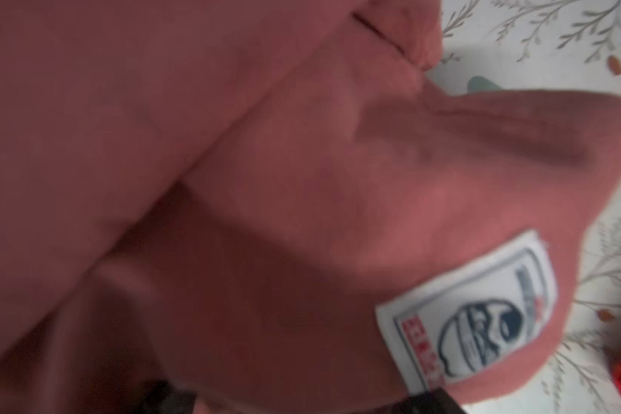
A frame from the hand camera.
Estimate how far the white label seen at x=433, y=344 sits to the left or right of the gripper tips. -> 0.035 m to the right
